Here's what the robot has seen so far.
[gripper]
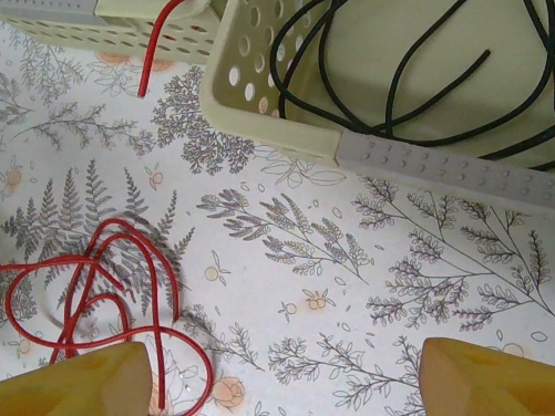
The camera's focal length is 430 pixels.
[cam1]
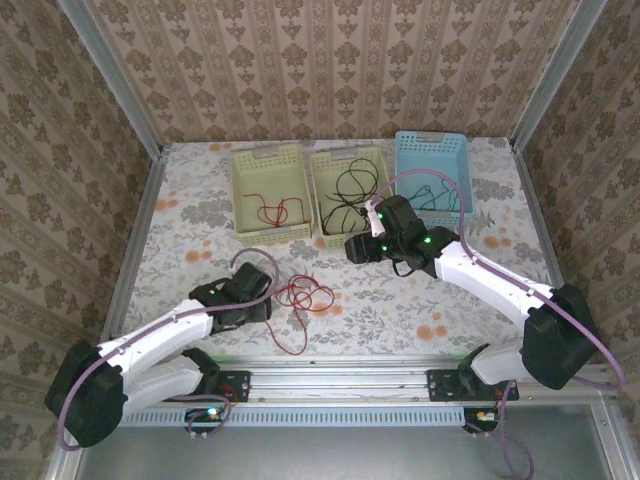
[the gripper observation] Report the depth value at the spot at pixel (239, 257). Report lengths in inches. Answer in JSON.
{"result_in": 9.9}
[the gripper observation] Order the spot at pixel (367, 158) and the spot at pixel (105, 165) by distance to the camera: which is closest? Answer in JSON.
{"result": "spot at pixel (367, 158)"}
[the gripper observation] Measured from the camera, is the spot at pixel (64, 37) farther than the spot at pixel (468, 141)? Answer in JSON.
{"result": true}
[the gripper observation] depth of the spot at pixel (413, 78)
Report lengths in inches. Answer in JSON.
{"result_in": 9.1}
